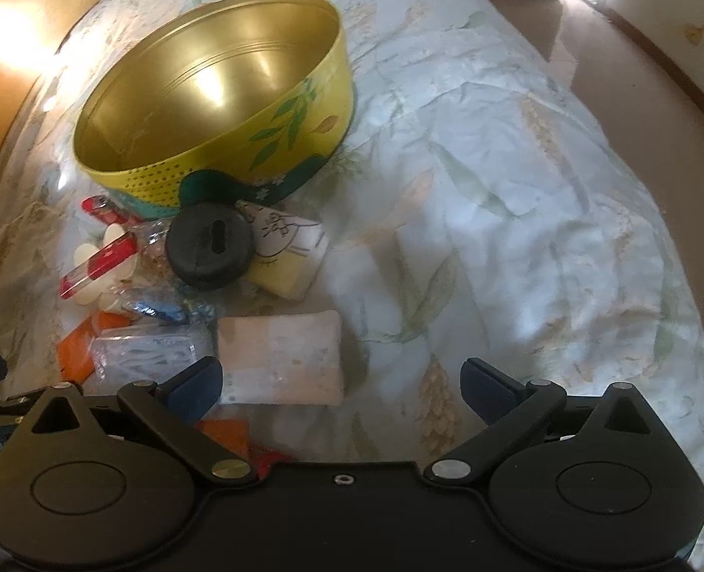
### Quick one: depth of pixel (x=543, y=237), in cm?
24.4 centimeters

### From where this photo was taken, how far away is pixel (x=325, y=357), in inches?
8.2 inches

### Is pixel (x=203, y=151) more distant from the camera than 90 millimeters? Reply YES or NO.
YES

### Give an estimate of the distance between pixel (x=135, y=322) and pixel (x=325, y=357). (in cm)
14.5 centimeters

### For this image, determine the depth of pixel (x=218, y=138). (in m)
0.213 meters

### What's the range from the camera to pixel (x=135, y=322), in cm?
23.9 centimeters

